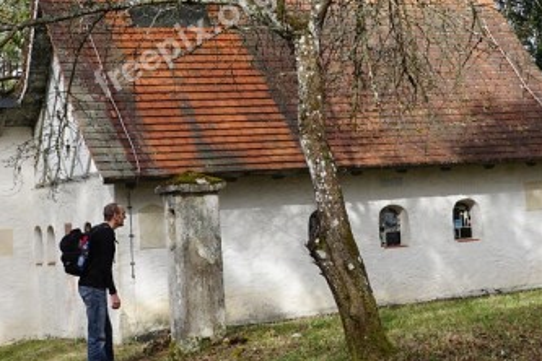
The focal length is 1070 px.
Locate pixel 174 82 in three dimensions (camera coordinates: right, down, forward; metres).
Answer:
(-1.78, -1.83, 19.81)

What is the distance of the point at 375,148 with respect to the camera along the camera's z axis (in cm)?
2019

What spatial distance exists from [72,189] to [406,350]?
33.4ft

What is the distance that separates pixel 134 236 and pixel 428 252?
5930mm

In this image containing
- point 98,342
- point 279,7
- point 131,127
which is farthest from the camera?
point 131,127

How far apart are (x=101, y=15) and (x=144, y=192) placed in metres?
7.70

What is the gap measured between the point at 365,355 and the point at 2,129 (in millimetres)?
12745

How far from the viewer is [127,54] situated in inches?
785

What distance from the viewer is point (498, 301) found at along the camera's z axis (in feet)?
57.5

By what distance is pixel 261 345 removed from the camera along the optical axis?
13.5 metres

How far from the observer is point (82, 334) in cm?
1912

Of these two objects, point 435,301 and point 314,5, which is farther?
point 435,301

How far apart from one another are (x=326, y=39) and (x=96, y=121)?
4151mm

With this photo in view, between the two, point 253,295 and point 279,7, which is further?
point 253,295

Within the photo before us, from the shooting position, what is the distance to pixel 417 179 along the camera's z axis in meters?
20.7

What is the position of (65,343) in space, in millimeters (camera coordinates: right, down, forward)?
(-3564, 2827, 18787)

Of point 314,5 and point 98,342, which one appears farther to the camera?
point 98,342

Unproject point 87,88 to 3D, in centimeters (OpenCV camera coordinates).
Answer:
(-326, -163, 1888)

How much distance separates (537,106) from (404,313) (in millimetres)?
7198

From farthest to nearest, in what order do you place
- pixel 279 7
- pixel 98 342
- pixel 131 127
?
pixel 131 127, pixel 98 342, pixel 279 7

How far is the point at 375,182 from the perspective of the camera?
20.4 metres

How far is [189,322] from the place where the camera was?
1414 cm

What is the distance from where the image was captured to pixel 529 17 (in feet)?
89.9
